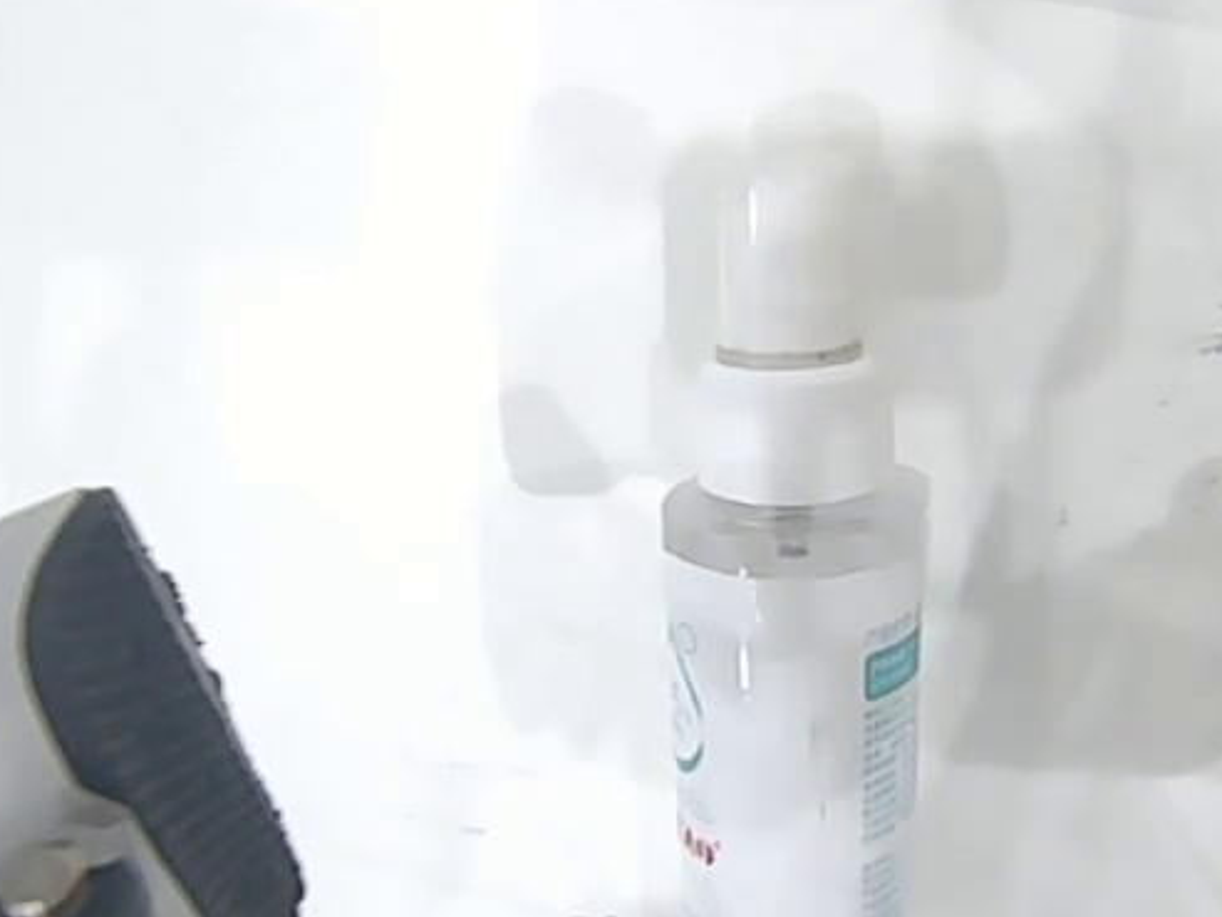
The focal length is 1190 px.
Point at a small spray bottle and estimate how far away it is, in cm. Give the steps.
Pixel: (801, 526)
Opposite edges: (670, 607), (918, 607)
Apparent size = 918 − 670 = 248 px
True size ≈ 3.6 cm
Distance from the camera = focal length × true size / apparent size = 1190 × 3.6 / 248 = 17.3 cm
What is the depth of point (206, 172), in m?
0.179
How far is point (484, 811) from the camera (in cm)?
21.7
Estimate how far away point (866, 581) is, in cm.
16.7
